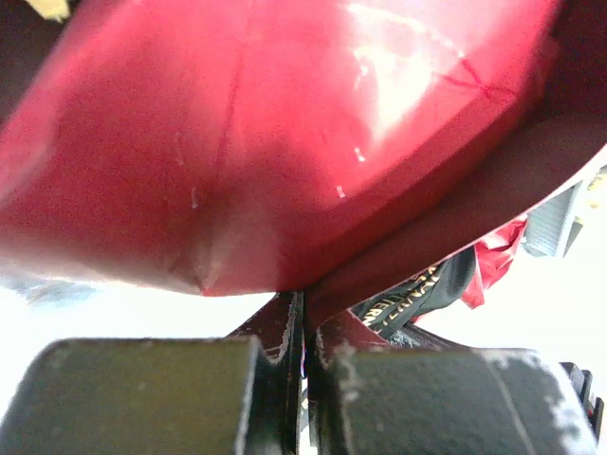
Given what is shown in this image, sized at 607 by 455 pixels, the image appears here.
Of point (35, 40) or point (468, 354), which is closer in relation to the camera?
point (468, 354)

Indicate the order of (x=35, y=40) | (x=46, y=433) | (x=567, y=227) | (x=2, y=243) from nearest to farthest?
(x=46, y=433) → (x=35, y=40) → (x=2, y=243) → (x=567, y=227)

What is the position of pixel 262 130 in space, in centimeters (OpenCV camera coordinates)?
(-1.2, -2.5, 9.4)

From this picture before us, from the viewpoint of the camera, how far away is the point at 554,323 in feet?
2.313

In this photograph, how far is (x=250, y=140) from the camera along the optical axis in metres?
0.094

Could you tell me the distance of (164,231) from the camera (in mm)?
106

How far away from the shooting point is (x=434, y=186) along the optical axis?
107mm

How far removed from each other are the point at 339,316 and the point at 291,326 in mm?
13

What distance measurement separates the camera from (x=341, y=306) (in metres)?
0.102

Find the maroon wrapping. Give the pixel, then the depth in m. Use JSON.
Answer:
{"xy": [285, 142], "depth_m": 0.096}

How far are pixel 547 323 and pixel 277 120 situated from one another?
803 millimetres

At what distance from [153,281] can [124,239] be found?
0.018 meters

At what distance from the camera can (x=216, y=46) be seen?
80mm

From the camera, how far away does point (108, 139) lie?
0.087m

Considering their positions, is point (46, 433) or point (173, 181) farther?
point (173, 181)

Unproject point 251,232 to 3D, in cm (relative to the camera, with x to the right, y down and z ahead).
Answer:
(-1.7, 0.1, 10.9)

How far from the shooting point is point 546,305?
71.7 centimetres

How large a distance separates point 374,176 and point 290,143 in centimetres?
2.5
